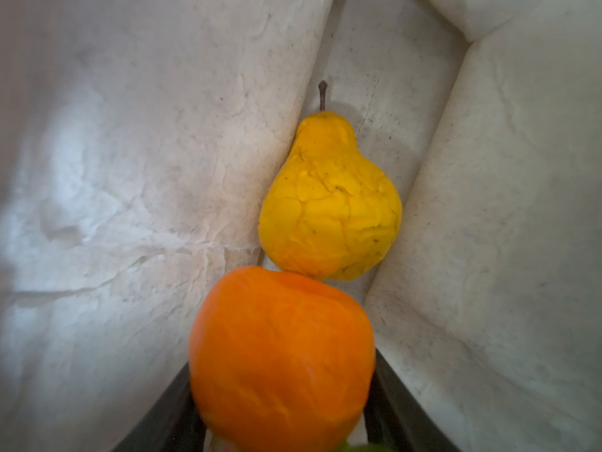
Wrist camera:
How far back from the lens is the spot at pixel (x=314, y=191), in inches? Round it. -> 4 in.
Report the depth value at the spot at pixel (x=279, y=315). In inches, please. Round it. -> 3 in.
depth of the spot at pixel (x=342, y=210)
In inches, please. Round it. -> 4 in.
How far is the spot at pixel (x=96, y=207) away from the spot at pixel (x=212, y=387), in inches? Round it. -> 2 in.
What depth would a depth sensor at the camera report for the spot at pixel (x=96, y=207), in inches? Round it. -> 3 in.
